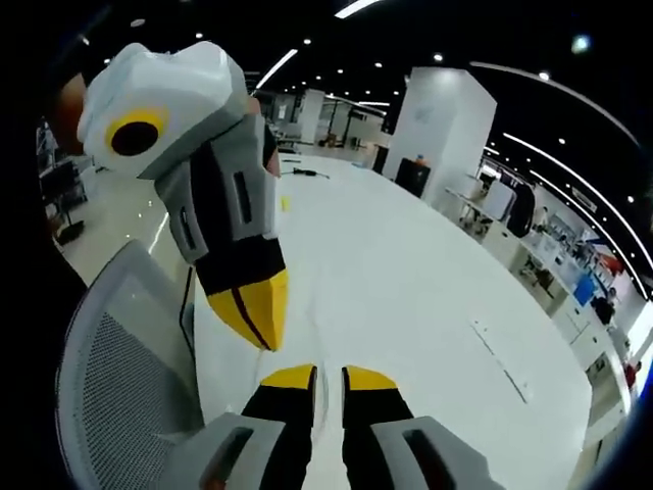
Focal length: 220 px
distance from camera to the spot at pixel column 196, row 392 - 22.3 cm.
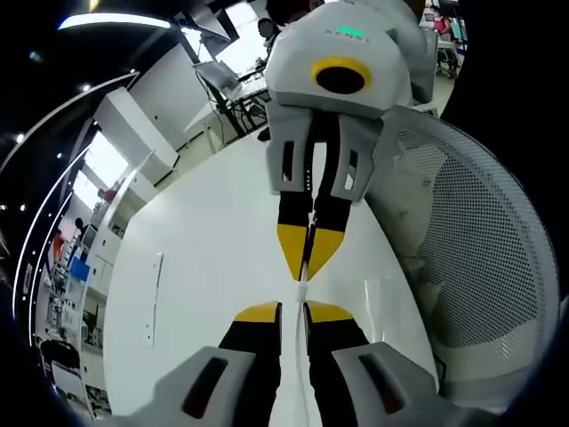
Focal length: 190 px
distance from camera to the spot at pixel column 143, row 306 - 39.9 cm.
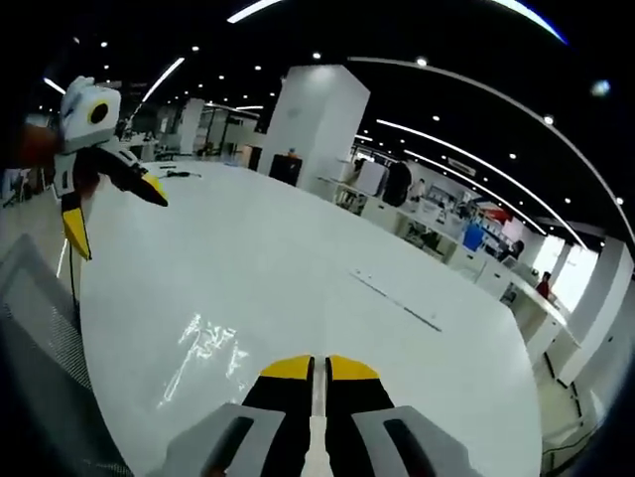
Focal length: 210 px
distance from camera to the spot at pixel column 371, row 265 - 61.7 cm.
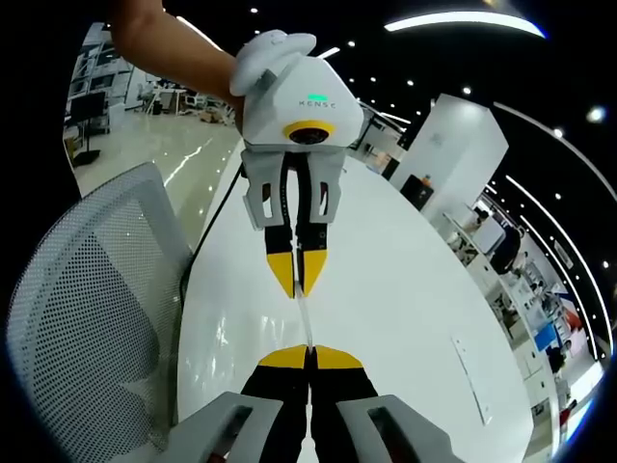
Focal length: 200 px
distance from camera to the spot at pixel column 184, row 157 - 229.2 cm.
